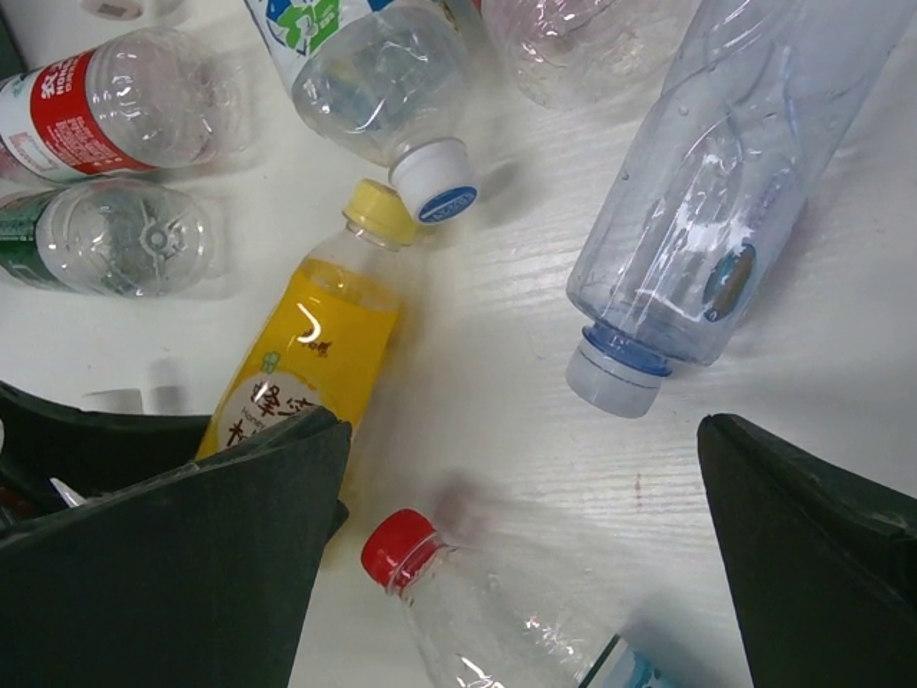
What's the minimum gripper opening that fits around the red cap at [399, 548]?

approx. 3.2 centimeters

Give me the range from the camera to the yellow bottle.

approx. 26.0 centimeters

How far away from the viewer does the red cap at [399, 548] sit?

approx. 25.4 centimeters

